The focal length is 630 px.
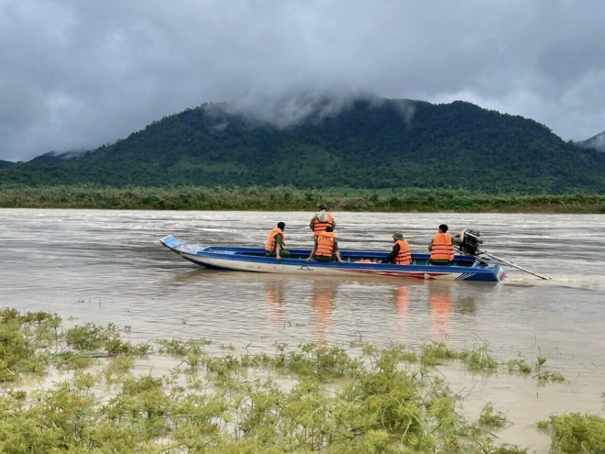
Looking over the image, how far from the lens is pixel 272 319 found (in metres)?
11.3

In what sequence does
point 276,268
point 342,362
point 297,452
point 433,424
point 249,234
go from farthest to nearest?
point 249,234 > point 276,268 > point 342,362 > point 433,424 > point 297,452

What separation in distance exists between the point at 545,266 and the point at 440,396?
14.8 meters

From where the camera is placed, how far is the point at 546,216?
6154 cm

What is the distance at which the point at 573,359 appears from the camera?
28.8ft

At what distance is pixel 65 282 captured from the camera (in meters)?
15.4

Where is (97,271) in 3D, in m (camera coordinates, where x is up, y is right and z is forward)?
(-1.24, -5.66, 17.49)

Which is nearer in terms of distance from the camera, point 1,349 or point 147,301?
point 1,349

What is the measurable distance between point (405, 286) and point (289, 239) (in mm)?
13519

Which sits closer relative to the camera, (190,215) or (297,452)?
(297,452)

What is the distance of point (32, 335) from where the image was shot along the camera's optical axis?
917 cm

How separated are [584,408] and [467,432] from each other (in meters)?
1.78

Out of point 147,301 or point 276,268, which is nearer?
point 147,301

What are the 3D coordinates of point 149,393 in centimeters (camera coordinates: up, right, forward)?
(-165, -151, 628)

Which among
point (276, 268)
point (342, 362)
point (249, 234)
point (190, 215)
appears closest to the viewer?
point (342, 362)

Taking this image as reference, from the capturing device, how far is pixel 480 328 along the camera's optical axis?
1097 centimetres

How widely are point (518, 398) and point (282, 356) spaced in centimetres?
288

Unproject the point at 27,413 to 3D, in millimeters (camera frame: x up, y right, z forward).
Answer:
(-1621, -2398, 5521)

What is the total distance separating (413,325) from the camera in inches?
439

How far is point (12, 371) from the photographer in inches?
288

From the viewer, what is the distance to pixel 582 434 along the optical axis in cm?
548

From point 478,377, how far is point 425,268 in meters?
8.87

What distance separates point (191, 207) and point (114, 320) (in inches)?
2464
